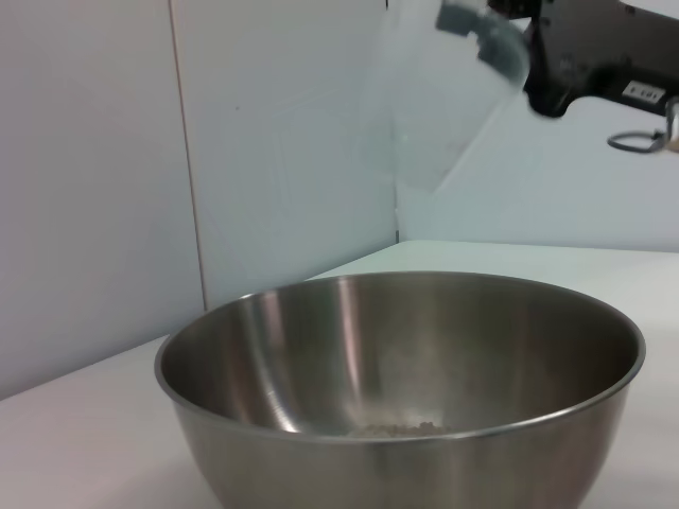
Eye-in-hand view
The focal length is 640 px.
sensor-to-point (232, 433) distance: 22.9cm.
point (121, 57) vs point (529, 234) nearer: Point (121, 57).
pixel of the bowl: (403, 393)
